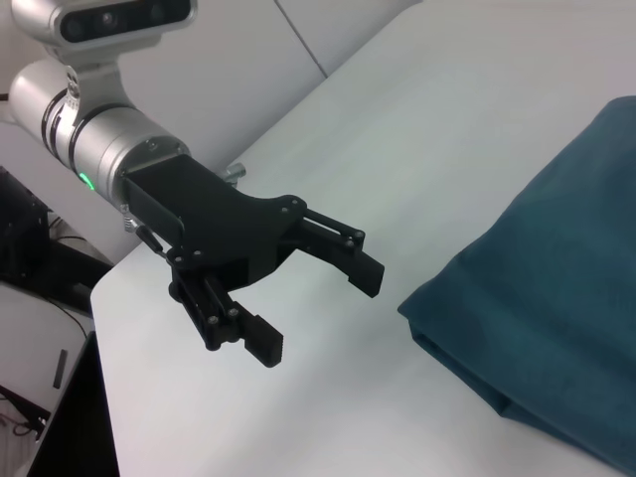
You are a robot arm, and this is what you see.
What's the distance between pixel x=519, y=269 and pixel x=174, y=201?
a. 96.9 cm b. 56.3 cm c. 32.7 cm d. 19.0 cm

d

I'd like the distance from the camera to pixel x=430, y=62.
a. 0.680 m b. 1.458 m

a

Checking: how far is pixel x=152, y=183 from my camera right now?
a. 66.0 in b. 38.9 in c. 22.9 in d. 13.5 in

d

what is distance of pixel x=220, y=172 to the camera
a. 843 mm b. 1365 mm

a

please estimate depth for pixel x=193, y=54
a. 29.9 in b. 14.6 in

a

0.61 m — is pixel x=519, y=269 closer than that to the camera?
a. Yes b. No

a

